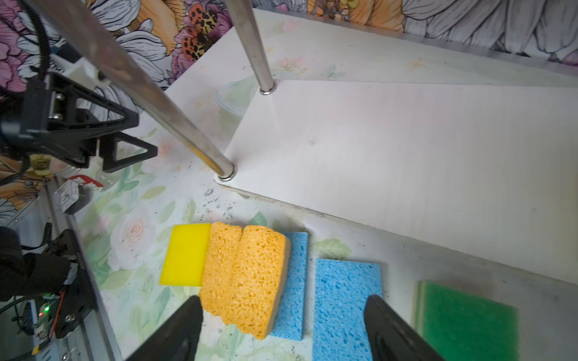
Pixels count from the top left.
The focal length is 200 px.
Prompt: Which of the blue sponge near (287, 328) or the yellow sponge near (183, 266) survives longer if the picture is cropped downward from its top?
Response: the blue sponge

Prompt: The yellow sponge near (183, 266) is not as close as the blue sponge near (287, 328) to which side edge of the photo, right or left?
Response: right

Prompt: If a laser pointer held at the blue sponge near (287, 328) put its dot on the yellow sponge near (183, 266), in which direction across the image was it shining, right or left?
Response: left

